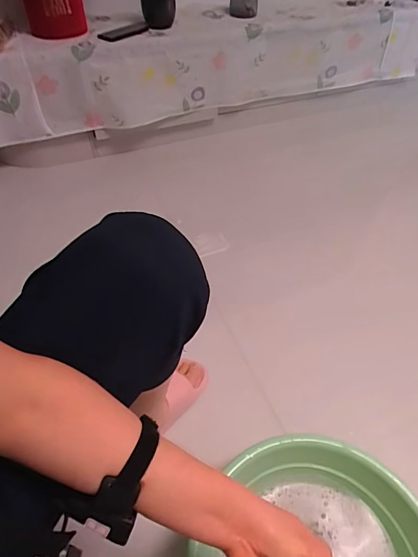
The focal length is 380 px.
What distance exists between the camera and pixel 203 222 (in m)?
1.82

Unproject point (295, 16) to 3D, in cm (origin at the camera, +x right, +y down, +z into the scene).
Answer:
(28.7, -87.0, 123.5)

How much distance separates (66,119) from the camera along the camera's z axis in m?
1.17

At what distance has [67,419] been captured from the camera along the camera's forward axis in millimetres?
337

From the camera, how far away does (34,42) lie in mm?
1087

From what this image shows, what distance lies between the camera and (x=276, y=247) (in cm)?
189.7

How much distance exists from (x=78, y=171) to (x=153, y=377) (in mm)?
983

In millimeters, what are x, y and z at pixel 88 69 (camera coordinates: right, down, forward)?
(-347, -602, 1088)

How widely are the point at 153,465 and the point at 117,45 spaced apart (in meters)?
1.08

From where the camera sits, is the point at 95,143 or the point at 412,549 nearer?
the point at 412,549

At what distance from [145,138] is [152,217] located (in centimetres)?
98.6

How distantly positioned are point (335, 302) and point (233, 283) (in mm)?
531

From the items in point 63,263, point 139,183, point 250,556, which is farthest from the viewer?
point 139,183

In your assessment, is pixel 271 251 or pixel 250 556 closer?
pixel 250 556

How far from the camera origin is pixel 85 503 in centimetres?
38.3

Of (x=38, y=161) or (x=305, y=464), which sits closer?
(x=305, y=464)

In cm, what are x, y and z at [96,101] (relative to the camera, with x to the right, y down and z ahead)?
(-34.1, -54.4, 115.7)

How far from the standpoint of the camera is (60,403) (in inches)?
13.36

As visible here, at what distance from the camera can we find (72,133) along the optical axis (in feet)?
3.98

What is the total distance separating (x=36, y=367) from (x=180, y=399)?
459 millimetres

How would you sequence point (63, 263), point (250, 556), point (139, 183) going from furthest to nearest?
point (139, 183) → point (63, 263) → point (250, 556)

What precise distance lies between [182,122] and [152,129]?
112 mm

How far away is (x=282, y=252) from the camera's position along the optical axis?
1916 millimetres
